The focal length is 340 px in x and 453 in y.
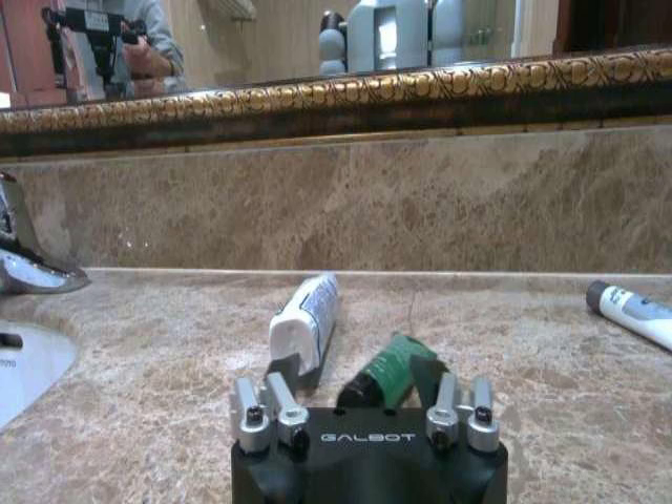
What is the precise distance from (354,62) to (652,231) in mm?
1015

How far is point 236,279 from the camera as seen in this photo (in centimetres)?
43.7

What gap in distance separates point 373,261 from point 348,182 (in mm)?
81

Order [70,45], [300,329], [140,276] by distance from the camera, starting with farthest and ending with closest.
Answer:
[70,45] > [140,276] > [300,329]

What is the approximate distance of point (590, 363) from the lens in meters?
0.245

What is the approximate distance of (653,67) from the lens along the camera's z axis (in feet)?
1.099

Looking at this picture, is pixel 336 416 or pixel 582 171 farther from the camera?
pixel 582 171

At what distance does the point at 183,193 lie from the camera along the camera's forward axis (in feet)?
1.519

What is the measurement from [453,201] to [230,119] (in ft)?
0.928

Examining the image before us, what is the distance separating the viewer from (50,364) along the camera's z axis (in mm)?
386

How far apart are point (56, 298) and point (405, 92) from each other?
0.459m

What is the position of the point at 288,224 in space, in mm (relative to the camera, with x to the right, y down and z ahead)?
(-65, -35, 443)

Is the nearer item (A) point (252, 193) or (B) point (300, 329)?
(B) point (300, 329)

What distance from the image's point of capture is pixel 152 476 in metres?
0.180

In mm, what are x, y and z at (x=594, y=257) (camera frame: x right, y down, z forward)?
(291, -2, 384)

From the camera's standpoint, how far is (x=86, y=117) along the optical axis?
45.8cm

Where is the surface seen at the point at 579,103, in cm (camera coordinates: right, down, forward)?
(25.5, -12.4, 35.8)

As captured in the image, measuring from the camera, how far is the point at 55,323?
37.7 cm

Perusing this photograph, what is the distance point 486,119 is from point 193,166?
0.366 m

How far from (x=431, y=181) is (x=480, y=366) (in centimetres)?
20.0

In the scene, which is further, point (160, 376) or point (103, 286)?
point (103, 286)

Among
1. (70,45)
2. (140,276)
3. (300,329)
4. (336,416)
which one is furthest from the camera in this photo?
(70,45)

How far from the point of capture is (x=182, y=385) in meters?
0.249
